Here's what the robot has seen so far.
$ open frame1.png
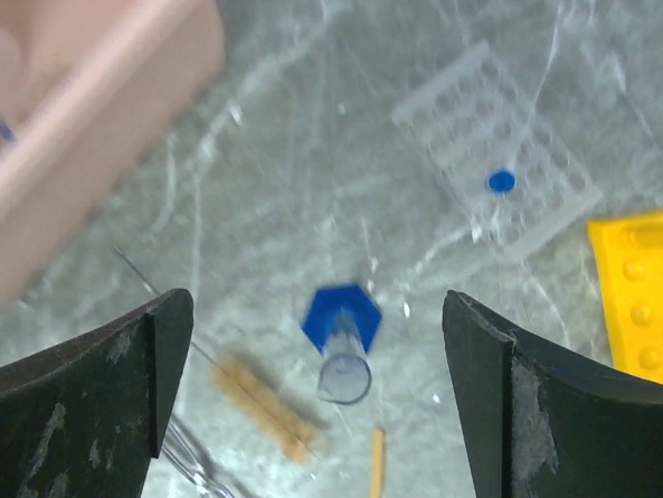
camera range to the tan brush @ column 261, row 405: 35.0 centimeters
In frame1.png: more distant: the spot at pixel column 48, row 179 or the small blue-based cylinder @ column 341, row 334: the small blue-based cylinder @ column 341, row 334
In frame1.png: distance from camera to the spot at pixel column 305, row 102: 35.4 centimeters
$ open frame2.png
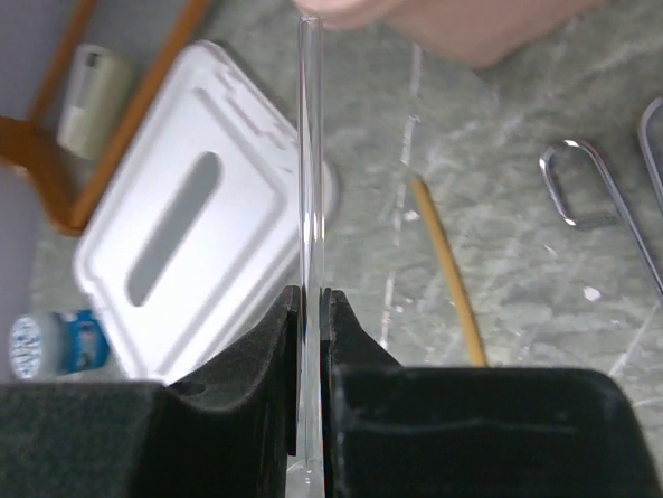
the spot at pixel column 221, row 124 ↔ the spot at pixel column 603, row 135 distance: 27.6 centimeters
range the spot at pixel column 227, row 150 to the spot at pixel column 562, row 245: 25.6 centimeters
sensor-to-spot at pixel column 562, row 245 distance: 25.7 centimeters
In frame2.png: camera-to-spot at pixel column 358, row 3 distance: 16.6 centimeters
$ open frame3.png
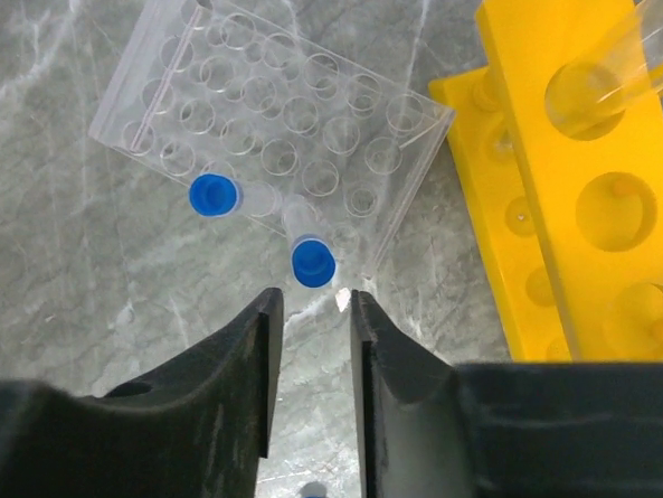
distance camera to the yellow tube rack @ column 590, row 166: 13.1 centimeters
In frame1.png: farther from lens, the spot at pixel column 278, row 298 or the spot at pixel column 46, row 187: the spot at pixel column 278, row 298
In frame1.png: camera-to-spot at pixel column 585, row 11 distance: 35.5 centimeters
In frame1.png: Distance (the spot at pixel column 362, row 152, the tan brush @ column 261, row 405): 19.7 centimeters
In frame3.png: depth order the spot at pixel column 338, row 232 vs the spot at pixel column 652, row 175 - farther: the spot at pixel column 338, row 232
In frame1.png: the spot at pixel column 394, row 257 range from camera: 35.2 centimeters
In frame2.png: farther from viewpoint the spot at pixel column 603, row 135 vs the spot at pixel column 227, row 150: the spot at pixel column 227, row 150
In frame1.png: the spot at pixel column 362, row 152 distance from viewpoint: 35.3 centimeters
